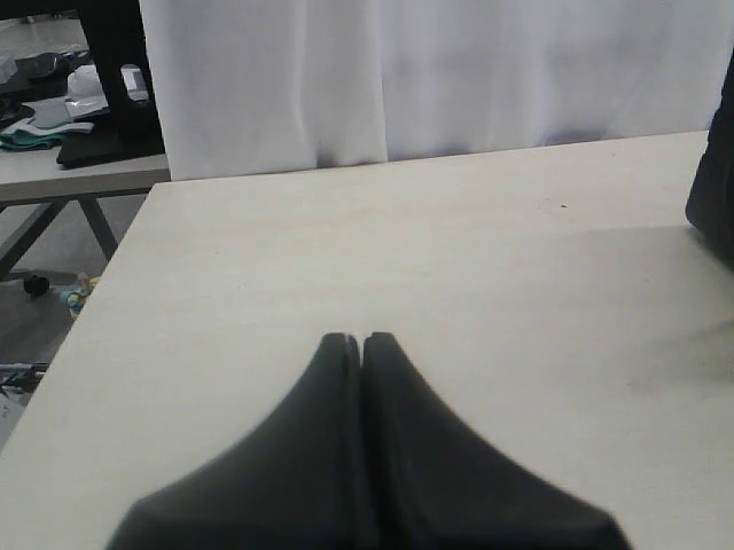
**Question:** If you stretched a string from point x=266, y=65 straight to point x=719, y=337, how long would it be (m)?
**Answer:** About 0.486 m.

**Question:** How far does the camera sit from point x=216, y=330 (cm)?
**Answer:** About 43.4 cm.

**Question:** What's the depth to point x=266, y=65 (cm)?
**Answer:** About 61.1 cm.

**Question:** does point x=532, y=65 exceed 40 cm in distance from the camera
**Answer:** Yes.

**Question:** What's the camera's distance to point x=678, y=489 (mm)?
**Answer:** About 295 mm.

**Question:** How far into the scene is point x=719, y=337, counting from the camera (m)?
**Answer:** About 0.388 m.

